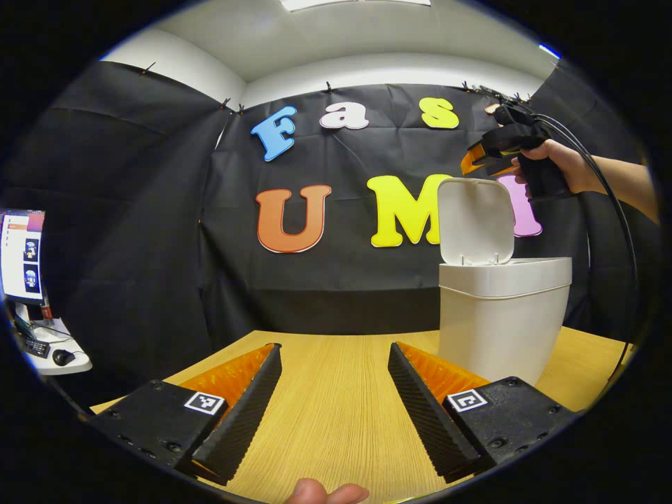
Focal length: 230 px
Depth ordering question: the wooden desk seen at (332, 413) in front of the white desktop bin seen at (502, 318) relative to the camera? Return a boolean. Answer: false
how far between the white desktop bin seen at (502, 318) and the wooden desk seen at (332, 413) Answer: approx. 31.8 cm
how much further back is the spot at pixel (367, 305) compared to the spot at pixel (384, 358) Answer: approx. 25.3 cm
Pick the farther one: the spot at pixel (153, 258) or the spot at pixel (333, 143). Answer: the spot at pixel (333, 143)
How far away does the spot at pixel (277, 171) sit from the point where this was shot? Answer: approx. 89.0 cm
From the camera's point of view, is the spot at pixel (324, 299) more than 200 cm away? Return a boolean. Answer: false
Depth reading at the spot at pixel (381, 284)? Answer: approx. 78.4 cm
